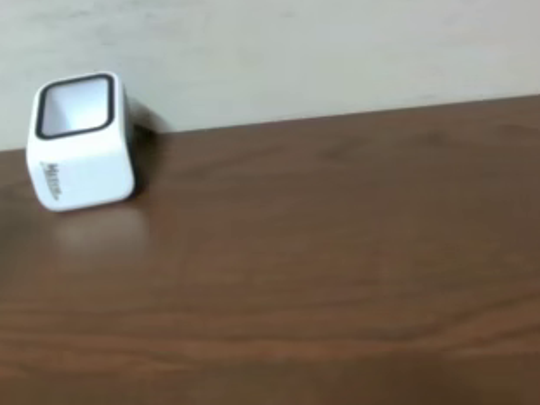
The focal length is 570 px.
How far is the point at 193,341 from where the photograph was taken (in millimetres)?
338

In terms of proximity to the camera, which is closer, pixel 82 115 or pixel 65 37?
pixel 82 115

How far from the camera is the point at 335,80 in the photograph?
0.580m

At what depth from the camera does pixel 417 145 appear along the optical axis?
0.511 metres

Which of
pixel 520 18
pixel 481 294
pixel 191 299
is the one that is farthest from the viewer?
pixel 520 18

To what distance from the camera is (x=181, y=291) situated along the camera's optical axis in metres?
0.381

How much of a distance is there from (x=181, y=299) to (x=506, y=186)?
0.258 meters

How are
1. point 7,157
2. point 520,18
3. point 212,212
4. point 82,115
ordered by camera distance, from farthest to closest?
point 7,157 → point 520,18 → point 82,115 → point 212,212

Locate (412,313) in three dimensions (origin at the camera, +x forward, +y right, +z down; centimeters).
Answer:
(33.2, 8.3, 6.5)

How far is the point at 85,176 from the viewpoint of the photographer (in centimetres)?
48.0

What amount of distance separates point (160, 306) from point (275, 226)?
11.1 cm

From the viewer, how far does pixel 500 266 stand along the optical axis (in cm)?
35.7

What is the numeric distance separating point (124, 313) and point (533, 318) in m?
0.250

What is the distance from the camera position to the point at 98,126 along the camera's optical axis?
48.3cm

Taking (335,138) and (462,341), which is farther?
(335,138)

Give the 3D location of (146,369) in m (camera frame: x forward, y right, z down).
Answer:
(0.324, -0.072, 0.097)

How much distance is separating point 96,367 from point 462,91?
1.448 ft

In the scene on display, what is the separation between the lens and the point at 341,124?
570mm

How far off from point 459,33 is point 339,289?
0.321 metres

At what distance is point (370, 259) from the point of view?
380 millimetres

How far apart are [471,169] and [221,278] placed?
226mm

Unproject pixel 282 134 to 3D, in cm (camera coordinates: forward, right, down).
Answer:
(57.0, 1.2, -6.8)

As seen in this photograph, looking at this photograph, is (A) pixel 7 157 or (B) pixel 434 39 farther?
(A) pixel 7 157
